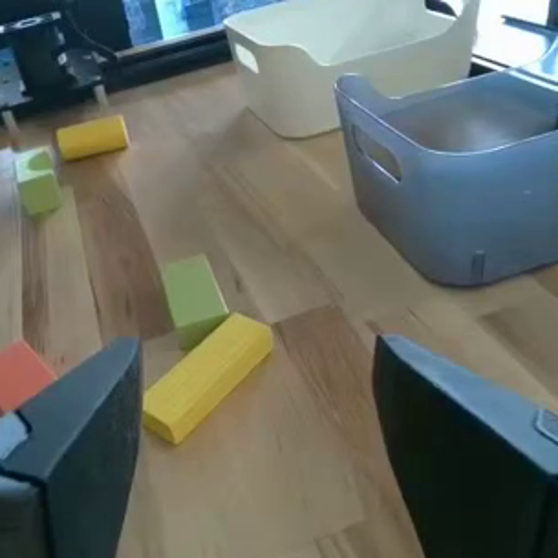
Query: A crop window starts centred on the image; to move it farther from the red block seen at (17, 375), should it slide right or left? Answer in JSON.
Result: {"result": "right"}
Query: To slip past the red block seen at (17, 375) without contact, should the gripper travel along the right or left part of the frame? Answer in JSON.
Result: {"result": "right"}
